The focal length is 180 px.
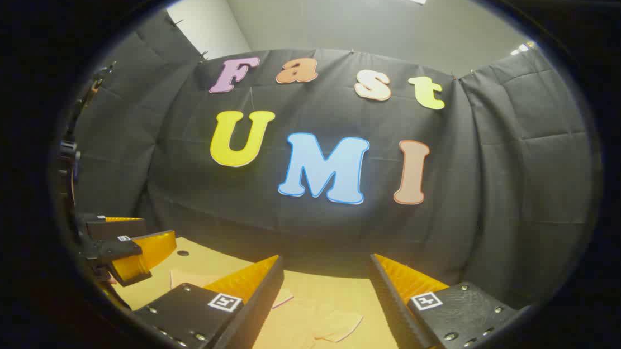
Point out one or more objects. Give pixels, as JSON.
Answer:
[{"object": "sleeve", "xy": [336, 325]}]

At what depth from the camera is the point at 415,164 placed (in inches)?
26.04

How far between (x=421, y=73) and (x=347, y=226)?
1.110m

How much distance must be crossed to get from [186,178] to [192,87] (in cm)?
65.9

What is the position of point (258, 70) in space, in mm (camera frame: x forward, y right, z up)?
(879, -333, 725)

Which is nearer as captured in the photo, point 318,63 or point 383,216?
point 383,216

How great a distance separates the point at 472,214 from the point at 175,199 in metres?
1.476

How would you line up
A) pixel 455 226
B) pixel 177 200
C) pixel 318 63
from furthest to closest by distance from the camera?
pixel 318 63 > pixel 177 200 > pixel 455 226

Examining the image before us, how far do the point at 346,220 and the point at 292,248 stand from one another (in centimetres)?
26.0

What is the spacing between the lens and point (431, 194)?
631 millimetres

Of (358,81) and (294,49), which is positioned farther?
(294,49)

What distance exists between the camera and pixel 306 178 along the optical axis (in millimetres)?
725

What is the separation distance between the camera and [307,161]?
0.734m

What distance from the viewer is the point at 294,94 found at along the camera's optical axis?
819 millimetres

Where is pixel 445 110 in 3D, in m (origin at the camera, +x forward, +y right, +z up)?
(0.690, 0.707, 0.402)

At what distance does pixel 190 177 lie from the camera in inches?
29.29

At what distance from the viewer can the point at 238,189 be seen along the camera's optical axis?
73.2 centimetres

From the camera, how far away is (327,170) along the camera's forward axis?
71.7cm
